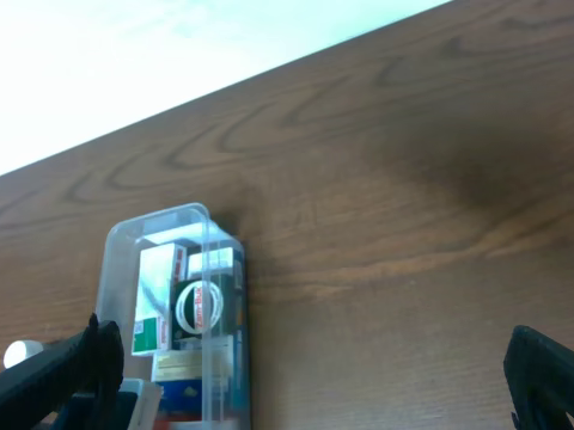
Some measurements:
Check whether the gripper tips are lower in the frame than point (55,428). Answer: No.
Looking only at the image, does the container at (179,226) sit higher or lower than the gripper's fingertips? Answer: In the image, the container at (179,226) appears higher than the gripper's fingertips.
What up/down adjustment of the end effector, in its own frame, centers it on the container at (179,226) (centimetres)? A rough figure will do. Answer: Move 12 centimetres down.
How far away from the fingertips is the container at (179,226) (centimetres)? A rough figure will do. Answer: My estimate: 37 centimetres.
